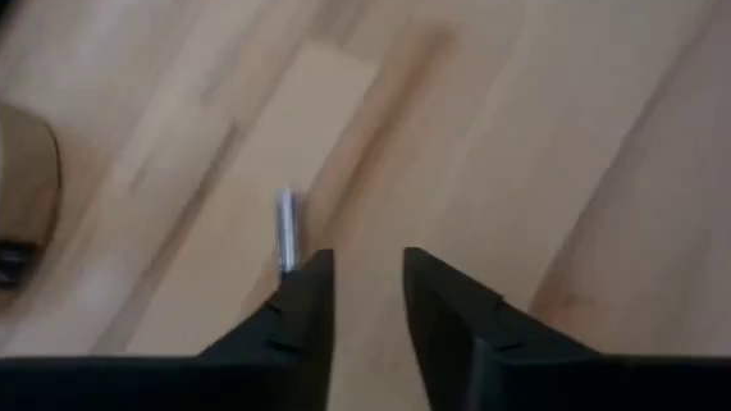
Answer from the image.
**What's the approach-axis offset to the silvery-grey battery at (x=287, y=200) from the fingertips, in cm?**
7.6

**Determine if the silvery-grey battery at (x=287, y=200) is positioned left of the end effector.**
yes

